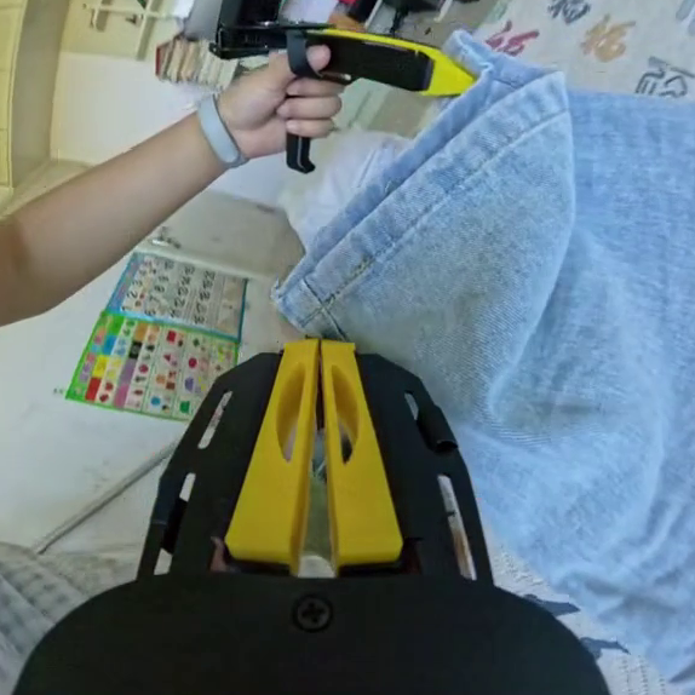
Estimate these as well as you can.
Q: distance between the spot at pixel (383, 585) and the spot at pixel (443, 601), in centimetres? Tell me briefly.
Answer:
About 1.1 cm.
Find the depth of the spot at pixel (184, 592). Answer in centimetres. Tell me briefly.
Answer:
It's about 4.4 cm away.
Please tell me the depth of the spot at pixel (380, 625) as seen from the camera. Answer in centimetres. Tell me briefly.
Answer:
4.3 cm.
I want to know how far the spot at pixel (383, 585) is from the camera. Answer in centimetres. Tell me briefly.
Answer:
About 4.9 cm from the camera.
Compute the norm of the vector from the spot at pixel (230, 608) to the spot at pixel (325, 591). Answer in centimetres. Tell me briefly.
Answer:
About 1.6 cm apart.
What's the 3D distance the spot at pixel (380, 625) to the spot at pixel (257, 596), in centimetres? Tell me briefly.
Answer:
It comes to 2.0 cm.
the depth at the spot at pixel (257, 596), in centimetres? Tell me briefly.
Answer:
It's roughly 4.6 cm from the lens.
